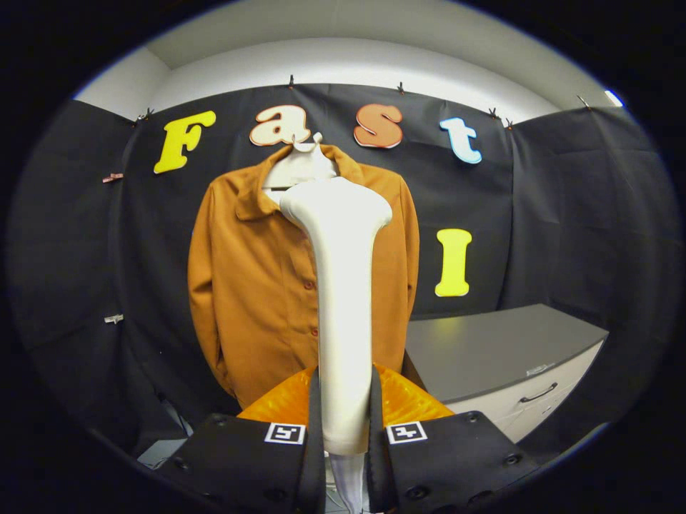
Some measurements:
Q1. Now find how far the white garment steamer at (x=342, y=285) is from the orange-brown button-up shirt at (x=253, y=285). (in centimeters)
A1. Roughly 31.3 centimeters in a straight line.

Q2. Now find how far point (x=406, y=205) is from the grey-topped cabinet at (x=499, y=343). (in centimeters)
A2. Roughly 38.1 centimeters in a straight line.

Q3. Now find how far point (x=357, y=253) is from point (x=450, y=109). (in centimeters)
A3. Roughly 117.7 centimeters in a straight line.

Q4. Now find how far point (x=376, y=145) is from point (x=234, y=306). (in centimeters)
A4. Roughly 79.3 centimeters in a straight line.

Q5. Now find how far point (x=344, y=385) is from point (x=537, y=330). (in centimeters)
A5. Roughly 56.5 centimeters in a straight line.

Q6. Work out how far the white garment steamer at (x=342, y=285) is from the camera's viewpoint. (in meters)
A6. It's about 0.121 meters away.

